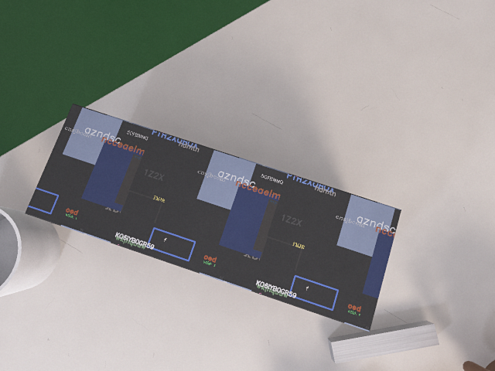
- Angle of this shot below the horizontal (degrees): 81°
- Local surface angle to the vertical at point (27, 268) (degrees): 1°
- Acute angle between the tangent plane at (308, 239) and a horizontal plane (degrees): 0°
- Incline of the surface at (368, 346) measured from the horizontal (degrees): 0°
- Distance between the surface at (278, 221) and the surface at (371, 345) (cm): 15 cm
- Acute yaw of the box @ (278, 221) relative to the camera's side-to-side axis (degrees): 18°
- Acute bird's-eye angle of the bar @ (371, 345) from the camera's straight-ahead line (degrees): 80°
